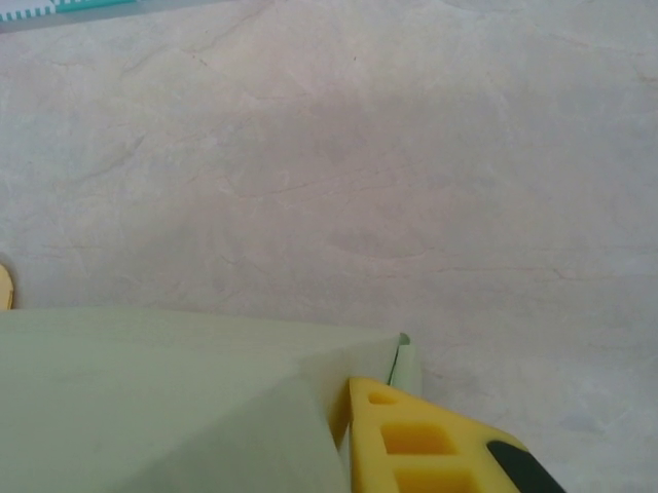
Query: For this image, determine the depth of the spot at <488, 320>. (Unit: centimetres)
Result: 17.6 centimetres
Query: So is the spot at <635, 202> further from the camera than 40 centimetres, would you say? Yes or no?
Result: no
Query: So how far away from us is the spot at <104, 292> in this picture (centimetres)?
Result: 23.6 centimetres
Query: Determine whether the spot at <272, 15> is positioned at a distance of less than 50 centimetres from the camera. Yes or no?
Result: yes
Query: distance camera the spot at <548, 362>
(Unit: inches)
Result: 6.5 inches
